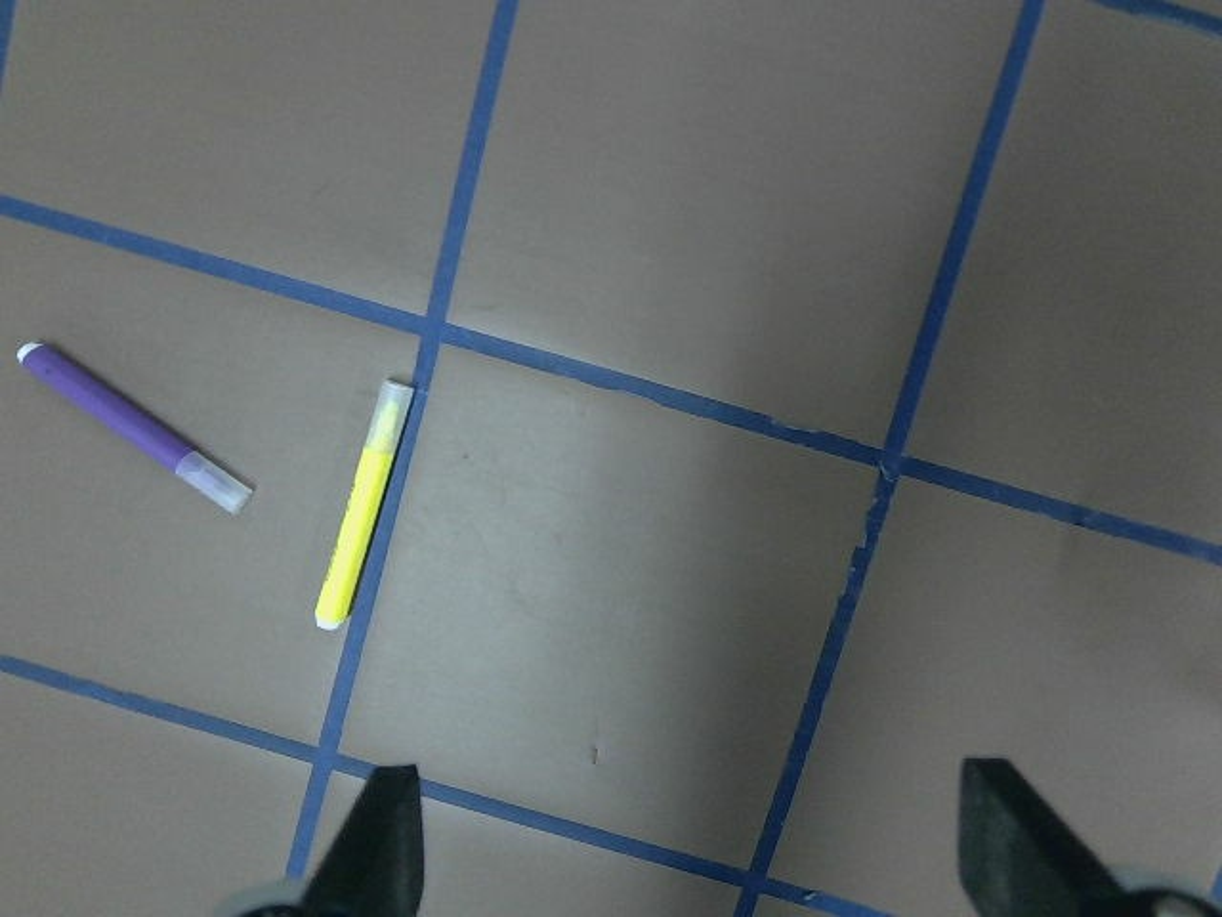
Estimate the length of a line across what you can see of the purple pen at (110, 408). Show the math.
Real span ≈ 13.6 cm
Edge pixels: (21, 346), (243, 501)
Span in the image = √((243 − 21)² + (501 − 346)²) = 271 px
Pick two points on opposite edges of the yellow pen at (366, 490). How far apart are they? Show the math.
Real span ≈ 13.4 cm
Edge pixels: (326, 629), (399, 382)
Span in the image = √((399 − 326)² + (629 − 382)²) = 258 px
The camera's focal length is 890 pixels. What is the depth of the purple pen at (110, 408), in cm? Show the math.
Distance from the camera = focal length × real span ÷ span in the image = 890 × 13.6 ÷ 271 = 44.7 cm
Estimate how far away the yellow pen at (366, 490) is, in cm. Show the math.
Distance from the camera = focal length × real span ÷ span in the image = 890 × 13.4 ÷ 258 = 46.2 cm
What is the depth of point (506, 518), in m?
0.459
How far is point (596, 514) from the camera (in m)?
0.457
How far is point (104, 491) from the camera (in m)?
0.464
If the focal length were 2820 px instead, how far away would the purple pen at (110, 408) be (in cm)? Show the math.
Distance from the camera = focal length × real span ÷ span in the image = 2820 × 13.6 ÷ 271 = 141.5 cm
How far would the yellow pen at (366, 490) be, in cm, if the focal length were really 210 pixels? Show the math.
Distance from the camera = focal length × real span ÷ span in the image = 210 × 13.4 ÷ 258 = 10.9 cm
